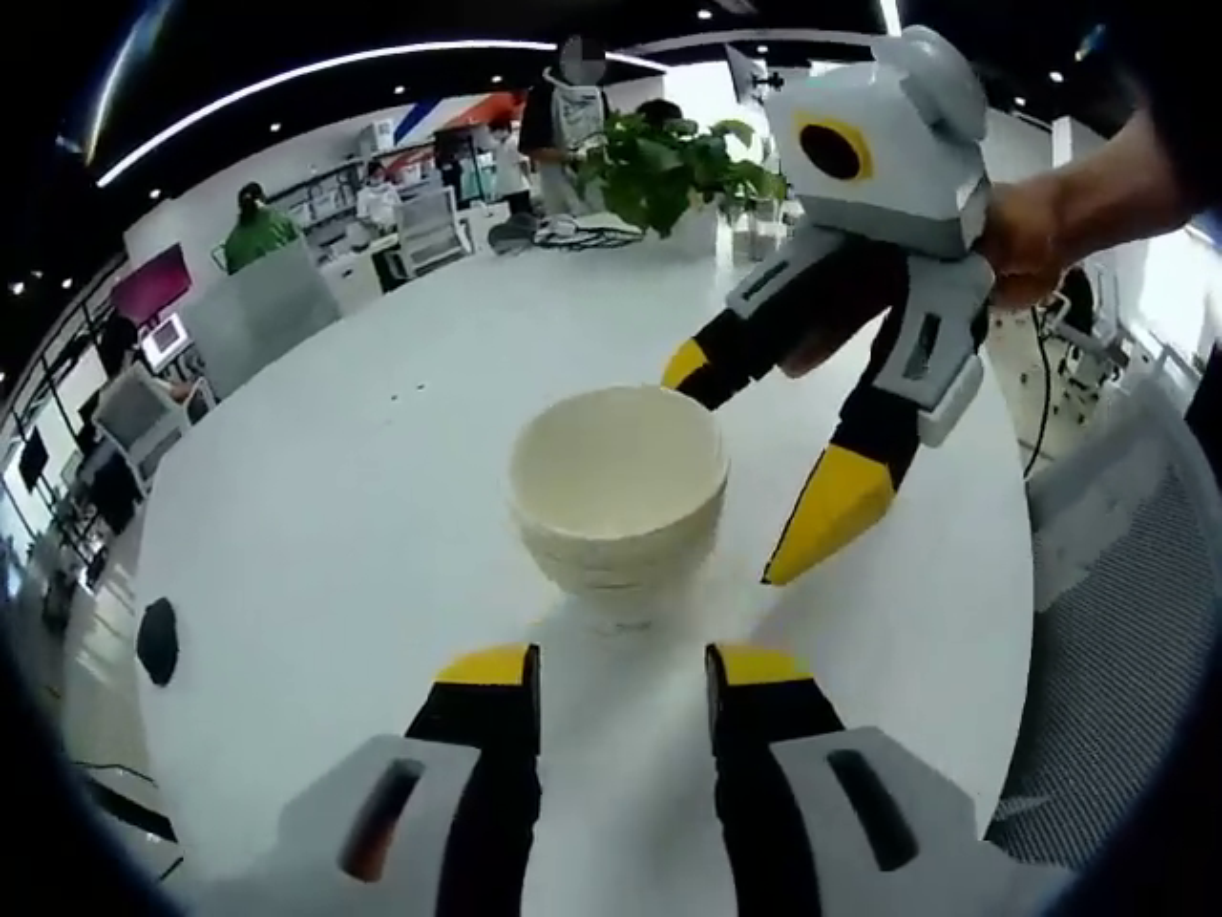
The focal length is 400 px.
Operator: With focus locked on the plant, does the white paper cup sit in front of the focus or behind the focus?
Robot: in front of the focus
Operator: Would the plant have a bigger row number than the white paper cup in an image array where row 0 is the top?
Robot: no
